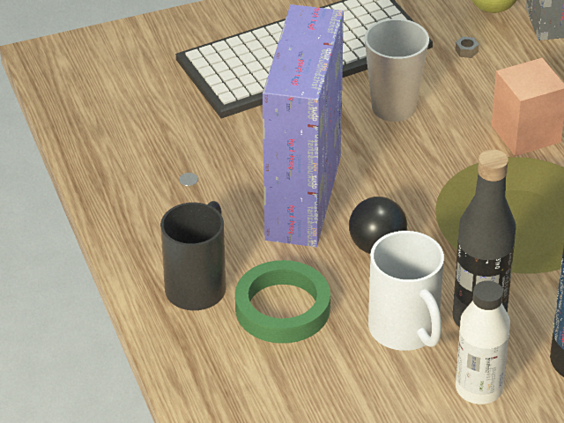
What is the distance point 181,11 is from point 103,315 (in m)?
0.779

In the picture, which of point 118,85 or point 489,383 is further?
point 118,85

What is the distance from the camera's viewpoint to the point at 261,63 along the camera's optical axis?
2.527m

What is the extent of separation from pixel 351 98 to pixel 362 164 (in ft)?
0.407

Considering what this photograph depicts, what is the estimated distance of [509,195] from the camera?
2.363 metres

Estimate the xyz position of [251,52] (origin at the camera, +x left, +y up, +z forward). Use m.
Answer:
(0.038, 0.201, 2.546)

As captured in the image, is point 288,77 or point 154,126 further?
point 154,126

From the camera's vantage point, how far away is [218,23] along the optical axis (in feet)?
8.574

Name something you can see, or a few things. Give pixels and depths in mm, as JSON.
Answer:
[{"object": "mug", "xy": [405, 291], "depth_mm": 2126}]

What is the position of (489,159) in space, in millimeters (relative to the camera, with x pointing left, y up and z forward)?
(-213, 53, 2067)

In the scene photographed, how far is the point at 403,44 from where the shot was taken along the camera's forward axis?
2459 millimetres

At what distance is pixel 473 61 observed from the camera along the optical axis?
8.377 feet

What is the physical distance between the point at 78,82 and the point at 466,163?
50.1cm

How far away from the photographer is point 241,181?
2.389 metres

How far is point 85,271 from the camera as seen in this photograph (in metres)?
3.335

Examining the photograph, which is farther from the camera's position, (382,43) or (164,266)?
(382,43)

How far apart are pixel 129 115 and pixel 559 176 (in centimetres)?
53.2

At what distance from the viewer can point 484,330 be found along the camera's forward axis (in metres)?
2.059
